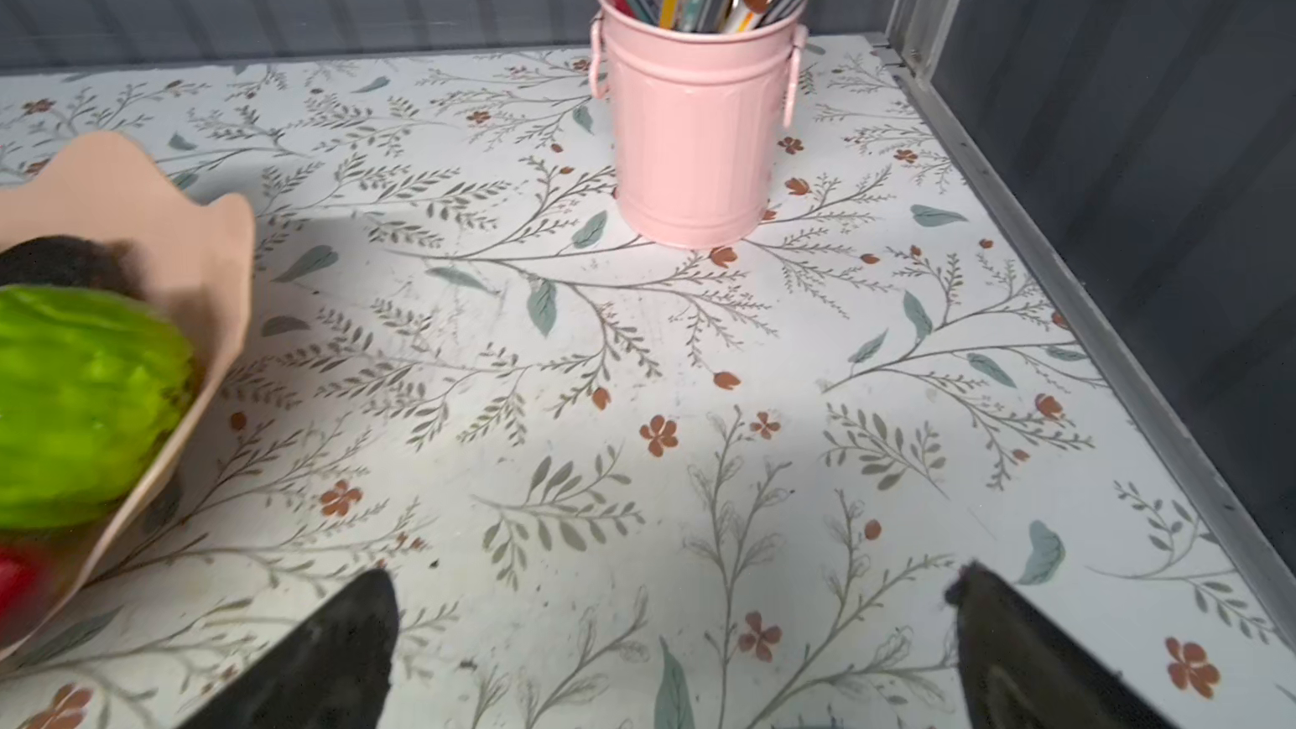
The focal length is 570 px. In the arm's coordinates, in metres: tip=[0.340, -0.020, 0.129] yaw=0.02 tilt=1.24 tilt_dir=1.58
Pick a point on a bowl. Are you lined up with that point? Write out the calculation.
Bowl: at (101, 193)
Where the gripper would land if lowered straight down: (662, 727)
Gap right in the picture ≈ -0.255 m
Gap up in the picture ≈ 0.174 m
Picture right, in the arm's axes = (cos(yaw), sin(yaw)) = (cos(0.02), sin(0.02)) = (1.000, 0.020)
Picture up, in the arm's axes = (-sin(yaw), cos(yaw)) = (-0.020, 1.000)
Move = gap right · picture right + gap up · picture up = -0.255 · (1.000, 0.020) + 0.174 · (-0.020, 1.000) = (-0.258, 0.169) m
Target = tip + move = (0.340, -0.020) + (-0.258, 0.169) = (0.082, 0.149) m
Distance to move = √((-0.258)² + 0.169²) = 0.308 m
Lined up (within 0.02 m)? 0.308 ≥ 0.02, so no
